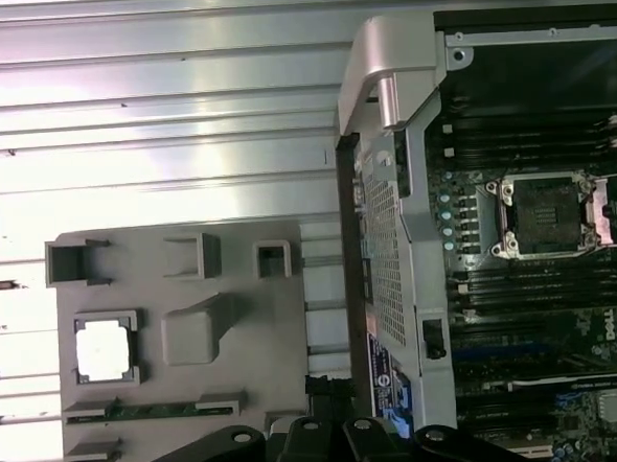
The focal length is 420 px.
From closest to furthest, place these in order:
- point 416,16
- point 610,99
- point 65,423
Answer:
point 416,16 < point 65,423 < point 610,99

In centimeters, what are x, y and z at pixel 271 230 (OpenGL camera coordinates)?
(-3.3, 0.0, -37.1)

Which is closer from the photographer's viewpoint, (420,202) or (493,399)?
(420,202)

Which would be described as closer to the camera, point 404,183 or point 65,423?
point 404,183

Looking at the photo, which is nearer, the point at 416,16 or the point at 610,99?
the point at 416,16

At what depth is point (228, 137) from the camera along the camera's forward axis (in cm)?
38.0

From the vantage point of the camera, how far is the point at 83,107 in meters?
0.378

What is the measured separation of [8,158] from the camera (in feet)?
1.222

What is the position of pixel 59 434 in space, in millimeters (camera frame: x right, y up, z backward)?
(-223, -181, -360)

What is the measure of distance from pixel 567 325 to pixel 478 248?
0.105 m

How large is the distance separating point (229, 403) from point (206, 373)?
0.038m

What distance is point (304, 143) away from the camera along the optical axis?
38.2 centimetres

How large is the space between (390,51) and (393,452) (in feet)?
0.617

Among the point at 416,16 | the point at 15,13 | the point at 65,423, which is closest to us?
the point at 416,16

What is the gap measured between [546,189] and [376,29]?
0.782 feet

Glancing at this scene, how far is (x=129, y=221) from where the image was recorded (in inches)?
14.63

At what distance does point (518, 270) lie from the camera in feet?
1.185

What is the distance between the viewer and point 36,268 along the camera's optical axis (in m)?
0.368

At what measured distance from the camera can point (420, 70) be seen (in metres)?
0.216

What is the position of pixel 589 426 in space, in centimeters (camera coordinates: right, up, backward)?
(24.6, -17.1, -35.7)

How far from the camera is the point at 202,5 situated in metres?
0.387

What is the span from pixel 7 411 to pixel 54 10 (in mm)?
368

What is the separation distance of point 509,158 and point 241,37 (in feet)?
0.880
